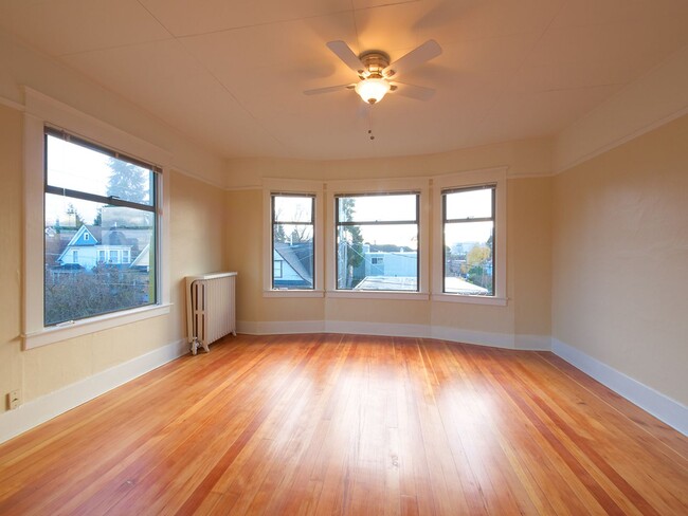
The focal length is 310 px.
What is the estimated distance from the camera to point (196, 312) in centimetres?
395

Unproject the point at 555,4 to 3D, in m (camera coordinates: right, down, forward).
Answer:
(1.26, -1.51, 1.85)

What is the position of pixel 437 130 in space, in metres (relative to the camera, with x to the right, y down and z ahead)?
(1.12, -1.53, 3.72)

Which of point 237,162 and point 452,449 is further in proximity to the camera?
point 237,162

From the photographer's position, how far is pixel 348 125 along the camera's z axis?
3568 mm

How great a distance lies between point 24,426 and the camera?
2.21 m

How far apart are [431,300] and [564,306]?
5.33 ft

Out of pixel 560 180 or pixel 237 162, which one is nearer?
pixel 560 180

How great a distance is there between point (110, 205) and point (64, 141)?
2.06 ft

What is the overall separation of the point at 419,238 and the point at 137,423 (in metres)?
3.87

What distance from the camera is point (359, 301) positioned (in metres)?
4.87

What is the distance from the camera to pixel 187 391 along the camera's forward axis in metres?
2.85

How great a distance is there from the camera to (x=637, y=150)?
2672mm

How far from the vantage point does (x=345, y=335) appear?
4746 millimetres

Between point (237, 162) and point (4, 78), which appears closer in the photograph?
point (4, 78)

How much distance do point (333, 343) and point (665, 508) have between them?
10.9 ft

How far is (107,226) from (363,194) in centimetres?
324

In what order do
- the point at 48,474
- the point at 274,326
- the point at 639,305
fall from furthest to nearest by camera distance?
the point at 274,326
the point at 639,305
the point at 48,474

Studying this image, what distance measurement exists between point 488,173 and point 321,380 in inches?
133

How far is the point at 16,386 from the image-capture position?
7.18 feet

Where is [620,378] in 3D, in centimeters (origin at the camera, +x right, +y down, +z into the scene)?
(253, 110, 284)

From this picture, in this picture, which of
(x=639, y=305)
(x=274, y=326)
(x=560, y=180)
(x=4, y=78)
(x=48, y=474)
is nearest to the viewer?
(x=48, y=474)

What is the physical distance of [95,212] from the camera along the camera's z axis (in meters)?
2.82
